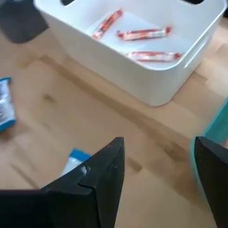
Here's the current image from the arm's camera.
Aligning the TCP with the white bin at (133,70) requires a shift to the left.
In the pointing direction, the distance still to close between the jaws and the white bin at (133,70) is 109mm.
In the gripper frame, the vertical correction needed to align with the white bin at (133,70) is 24mm up.
